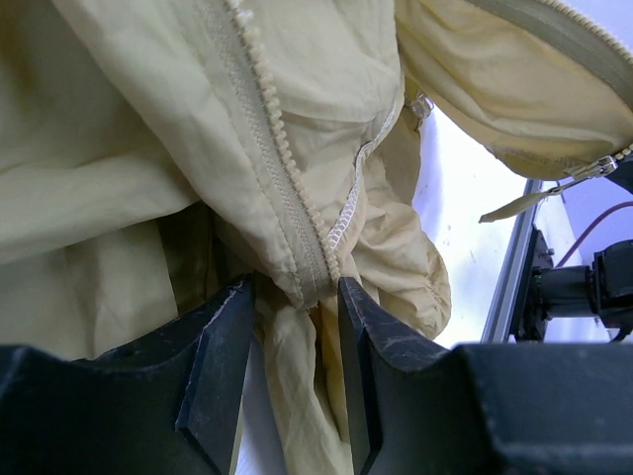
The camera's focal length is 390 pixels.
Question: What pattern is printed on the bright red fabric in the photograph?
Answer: The fabric is plain beige, not red.

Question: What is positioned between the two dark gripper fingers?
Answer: The zippered edge of the fabric.

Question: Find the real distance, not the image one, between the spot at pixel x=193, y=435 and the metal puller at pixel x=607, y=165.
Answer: A string stretched from the spot at pixel x=193, y=435 to the metal puller at pixel x=607, y=165 would measure 0.237 m.

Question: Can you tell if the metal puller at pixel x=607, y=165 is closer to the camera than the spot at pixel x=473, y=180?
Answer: Yes.

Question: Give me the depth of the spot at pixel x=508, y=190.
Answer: Relative to the camera, the spot at pixel x=508, y=190 sits at a depth of 0.501 m.

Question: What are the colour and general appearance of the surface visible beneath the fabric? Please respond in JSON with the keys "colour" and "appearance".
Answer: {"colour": "white", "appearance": "smooth"}

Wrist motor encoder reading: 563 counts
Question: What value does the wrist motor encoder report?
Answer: 563 counts

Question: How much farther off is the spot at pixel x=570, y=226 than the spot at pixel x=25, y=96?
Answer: Taking the spot at pixel x=25, y=96 as the reference, the spot at pixel x=570, y=226 is farther away by 0.637 m.

